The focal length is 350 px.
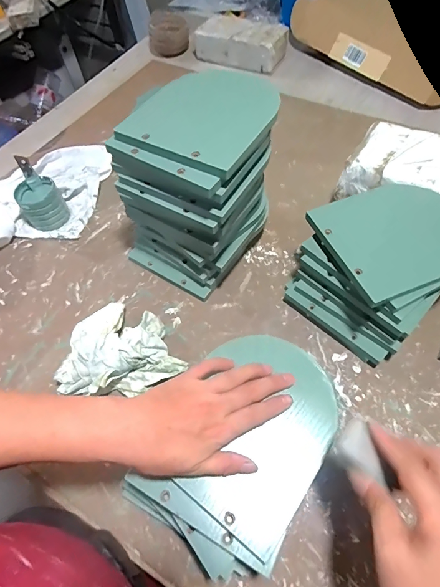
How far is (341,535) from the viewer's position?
35.1 centimetres

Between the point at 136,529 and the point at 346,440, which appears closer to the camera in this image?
the point at 346,440

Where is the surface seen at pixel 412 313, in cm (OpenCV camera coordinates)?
(22.1, 2.3, 40.1)

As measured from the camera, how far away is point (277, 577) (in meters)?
0.335

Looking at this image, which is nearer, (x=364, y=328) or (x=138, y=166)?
(x=138, y=166)

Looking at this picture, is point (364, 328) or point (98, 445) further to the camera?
point (364, 328)

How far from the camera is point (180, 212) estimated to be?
1.300 feet

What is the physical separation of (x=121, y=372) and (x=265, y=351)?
176mm

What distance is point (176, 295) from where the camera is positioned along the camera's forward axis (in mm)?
511

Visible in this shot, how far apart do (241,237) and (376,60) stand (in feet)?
1.901

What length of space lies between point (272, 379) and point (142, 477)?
0.494 ft

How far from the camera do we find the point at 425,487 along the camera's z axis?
23.3 centimetres

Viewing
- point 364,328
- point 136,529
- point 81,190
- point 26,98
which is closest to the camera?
point 136,529

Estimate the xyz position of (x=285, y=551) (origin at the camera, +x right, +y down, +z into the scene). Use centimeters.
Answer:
(6.5, 25.6, 34.5)

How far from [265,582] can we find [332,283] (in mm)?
320

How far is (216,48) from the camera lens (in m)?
0.834

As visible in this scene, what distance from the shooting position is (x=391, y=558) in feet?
0.733

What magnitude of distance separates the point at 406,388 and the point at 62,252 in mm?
540

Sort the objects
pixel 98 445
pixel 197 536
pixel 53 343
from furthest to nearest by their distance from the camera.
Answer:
pixel 53 343 → pixel 197 536 → pixel 98 445

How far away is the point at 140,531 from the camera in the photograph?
35.8 cm

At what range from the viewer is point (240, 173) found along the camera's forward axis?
0.376 m

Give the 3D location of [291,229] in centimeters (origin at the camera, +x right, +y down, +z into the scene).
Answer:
(11.6, -10.4, 56.8)

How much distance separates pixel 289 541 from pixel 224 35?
98.0 centimetres
